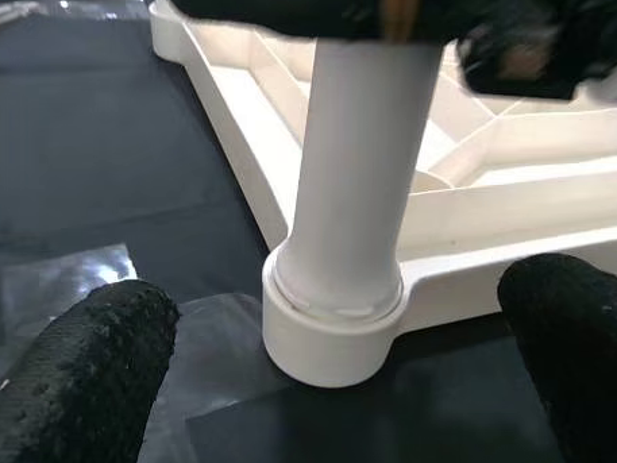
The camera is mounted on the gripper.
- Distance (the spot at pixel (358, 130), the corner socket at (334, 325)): 7.3 cm
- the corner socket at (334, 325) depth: 19.0 cm
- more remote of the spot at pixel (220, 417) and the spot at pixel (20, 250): the spot at pixel (20, 250)
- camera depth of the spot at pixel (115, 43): 47.8 cm
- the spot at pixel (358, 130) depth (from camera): 14.8 cm
